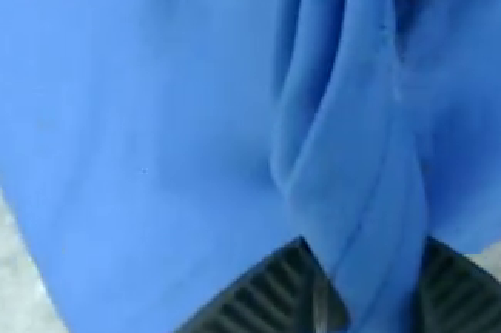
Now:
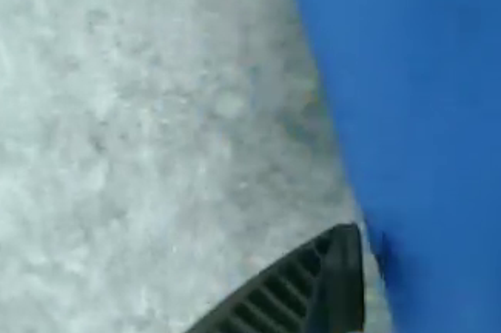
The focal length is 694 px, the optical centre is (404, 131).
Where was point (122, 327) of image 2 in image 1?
out of view
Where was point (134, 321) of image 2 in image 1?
[1, 260]
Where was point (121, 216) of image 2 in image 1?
out of view
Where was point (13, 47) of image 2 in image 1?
out of view
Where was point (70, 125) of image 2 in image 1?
out of view
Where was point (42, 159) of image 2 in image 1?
out of view
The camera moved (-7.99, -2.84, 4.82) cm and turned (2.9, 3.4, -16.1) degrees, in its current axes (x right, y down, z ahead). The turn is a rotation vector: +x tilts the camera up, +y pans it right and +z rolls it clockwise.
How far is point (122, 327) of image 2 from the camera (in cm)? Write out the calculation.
Same point in image 1: out of view, so can't triangulate
Depth by eye ≈ 14.7 cm
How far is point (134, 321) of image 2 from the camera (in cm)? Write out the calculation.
Same point in image 1: (1, 260)
Lens distortion: small
With the camera's turn undone = (1, 260) rotated by (-2.9, -3.4, 16.1) degrees = (-85, 173)
Parallax in x = -85 − 134 = -219 px
Pixels from centre = -85 − 404 = -489 px
Depth = (focal length × move right − pixels from centre × move ahead) / parallax = (694 × (-7.99) − (-489) × 4.82) / (-219) = (-5545.06 − (-2356.98)) / (-219) = -3188.08 / (-219) = 14.6 cm
